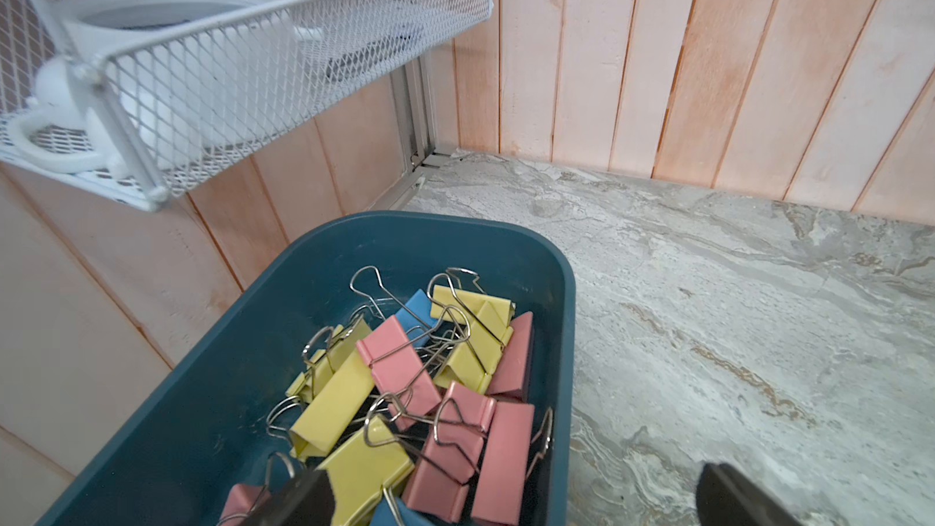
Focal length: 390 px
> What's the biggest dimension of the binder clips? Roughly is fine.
5 centimeters
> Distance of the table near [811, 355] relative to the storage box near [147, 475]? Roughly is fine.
35 centimeters
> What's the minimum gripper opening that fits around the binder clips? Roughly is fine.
3 centimeters
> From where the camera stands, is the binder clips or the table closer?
the binder clips
